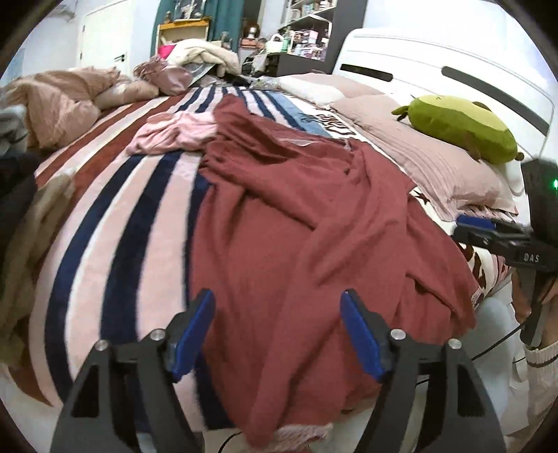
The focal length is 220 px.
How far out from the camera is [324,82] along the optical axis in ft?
2.916

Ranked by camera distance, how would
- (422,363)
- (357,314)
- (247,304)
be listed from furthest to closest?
1. (247,304)
2. (357,314)
3. (422,363)

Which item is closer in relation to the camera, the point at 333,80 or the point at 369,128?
the point at 369,128

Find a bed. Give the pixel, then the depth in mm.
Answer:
(115,216), 184 mm

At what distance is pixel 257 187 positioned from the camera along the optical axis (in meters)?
0.227

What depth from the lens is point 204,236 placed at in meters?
0.173

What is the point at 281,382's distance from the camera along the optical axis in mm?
110

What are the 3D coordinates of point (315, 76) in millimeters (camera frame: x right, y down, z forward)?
(236, -1000, 1047)

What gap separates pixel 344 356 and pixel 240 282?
0.093 meters

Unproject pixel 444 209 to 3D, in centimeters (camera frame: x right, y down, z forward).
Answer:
(29.9, -4.7, 29.7)

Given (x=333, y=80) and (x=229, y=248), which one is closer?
(x=229, y=248)

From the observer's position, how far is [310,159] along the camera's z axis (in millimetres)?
300

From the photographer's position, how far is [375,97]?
0.662 metres

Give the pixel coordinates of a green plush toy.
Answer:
(460, 128)

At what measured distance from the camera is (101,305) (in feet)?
0.378

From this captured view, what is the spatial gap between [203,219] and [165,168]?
0.150 metres

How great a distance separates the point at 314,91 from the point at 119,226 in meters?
0.993

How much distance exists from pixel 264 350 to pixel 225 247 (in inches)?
3.47

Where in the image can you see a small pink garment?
(174, 132)

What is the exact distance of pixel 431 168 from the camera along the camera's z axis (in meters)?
0.339
